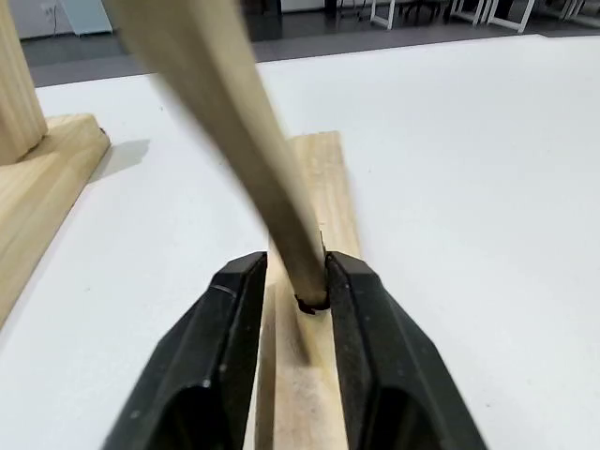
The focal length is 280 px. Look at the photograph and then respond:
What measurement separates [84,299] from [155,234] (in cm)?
4.2

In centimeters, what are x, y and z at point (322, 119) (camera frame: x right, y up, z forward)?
(2.0, 10.1, 23.6)

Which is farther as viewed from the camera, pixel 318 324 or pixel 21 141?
pixel 21 141

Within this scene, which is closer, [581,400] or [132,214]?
[581,400]

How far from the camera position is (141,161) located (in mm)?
200

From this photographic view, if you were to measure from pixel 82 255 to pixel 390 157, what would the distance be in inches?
7.37

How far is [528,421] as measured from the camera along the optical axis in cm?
8.6

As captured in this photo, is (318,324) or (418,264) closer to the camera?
(318,324)

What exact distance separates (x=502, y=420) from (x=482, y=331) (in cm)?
2.9

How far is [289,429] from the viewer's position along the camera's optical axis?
0.080 meters

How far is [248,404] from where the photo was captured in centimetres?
7.2

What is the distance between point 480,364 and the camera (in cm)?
9.8

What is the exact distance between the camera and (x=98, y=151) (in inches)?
7.86

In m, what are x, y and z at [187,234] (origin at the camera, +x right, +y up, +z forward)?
(-0.058, 0.003, 0.148)

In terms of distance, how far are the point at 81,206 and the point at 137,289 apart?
80 millimetres

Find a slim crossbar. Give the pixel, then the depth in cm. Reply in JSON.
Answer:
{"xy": [234, 121], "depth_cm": 5.5}

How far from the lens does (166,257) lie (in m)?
0.139

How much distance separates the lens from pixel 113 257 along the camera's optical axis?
0.139 m
